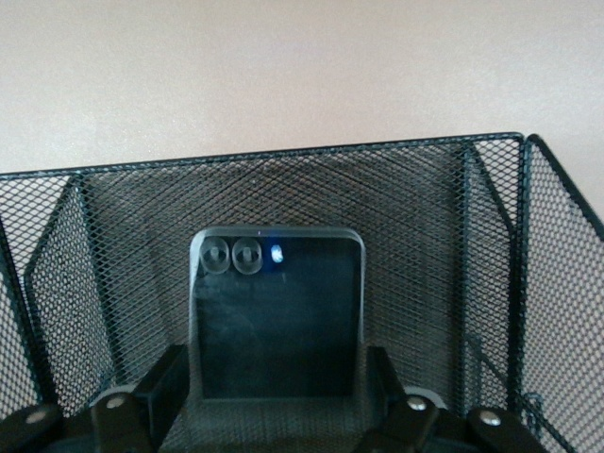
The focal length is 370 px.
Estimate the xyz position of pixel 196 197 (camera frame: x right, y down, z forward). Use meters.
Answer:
(-0.068, -0.019, 0.230)

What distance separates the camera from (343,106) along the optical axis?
0.223 metres

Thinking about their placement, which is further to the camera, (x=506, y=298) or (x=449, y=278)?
(x=449, y=278)

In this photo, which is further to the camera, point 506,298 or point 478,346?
point 478,346

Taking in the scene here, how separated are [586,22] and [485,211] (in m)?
0.133

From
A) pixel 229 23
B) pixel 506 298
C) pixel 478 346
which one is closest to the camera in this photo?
pixel 506 298

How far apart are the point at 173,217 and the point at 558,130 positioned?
0.826 ft

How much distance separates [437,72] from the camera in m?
0.221

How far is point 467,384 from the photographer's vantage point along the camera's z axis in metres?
0.250

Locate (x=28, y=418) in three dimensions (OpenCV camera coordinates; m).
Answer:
(-0.076, 0.052, 0.099)

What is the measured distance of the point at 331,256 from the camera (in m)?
0.150

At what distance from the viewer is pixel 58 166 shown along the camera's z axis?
0.224 m

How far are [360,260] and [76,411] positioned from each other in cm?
18.2

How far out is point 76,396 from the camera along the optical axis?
0.666 ft

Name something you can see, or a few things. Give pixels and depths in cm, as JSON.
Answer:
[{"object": "squarish black phone", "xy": [276, 321], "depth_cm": 15.5}]

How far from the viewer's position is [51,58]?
0.212 meters

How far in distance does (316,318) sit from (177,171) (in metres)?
0.133

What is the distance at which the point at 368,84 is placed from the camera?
221mm
